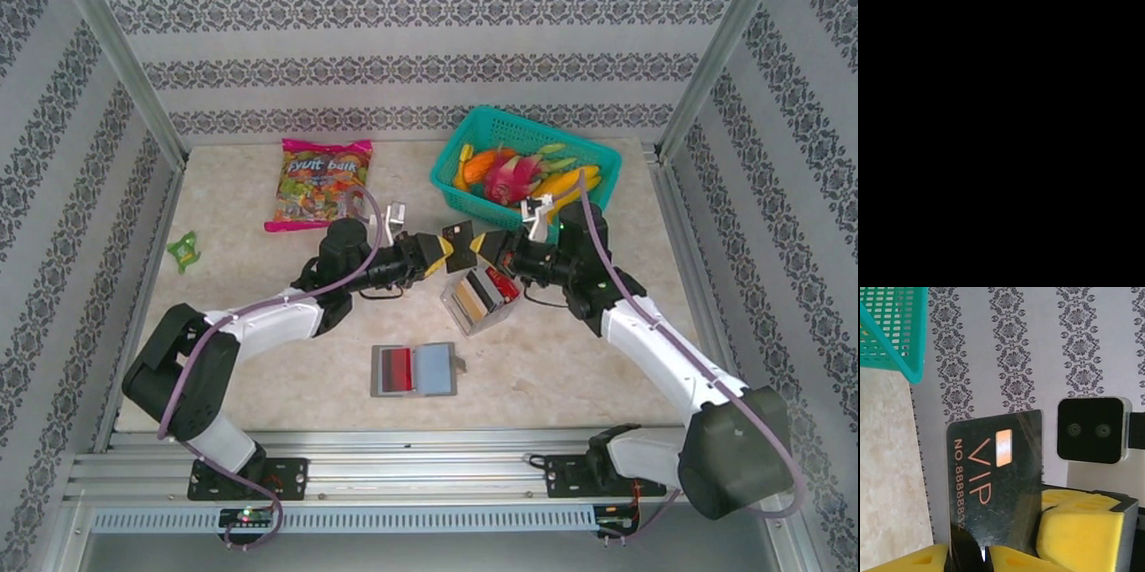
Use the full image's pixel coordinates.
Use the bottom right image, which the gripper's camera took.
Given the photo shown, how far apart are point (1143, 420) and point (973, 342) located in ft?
1.74

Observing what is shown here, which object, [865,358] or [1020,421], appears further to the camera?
[865,358]

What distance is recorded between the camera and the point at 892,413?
50.3 cm

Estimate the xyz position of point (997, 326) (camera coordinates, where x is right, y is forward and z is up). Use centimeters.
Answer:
(-1.1, 66.0, 21.7)

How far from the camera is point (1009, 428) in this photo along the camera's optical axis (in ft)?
0.32

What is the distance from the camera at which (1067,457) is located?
0.689 feet

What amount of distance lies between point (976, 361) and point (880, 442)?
0.989ft

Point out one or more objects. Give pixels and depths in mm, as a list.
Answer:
- black VIP credit card [996,484]: 94 mm

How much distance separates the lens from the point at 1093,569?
0.399ft

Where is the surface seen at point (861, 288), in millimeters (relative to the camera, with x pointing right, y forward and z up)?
(-192, 408, 194)

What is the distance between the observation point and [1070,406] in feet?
0.68

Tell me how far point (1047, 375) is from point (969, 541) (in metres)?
0.60

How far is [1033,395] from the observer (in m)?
0.66

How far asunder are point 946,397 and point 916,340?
295 millimetres

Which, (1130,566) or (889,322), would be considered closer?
(1130,566)

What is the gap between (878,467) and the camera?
0.43 m

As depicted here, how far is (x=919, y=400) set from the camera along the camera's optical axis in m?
0.68
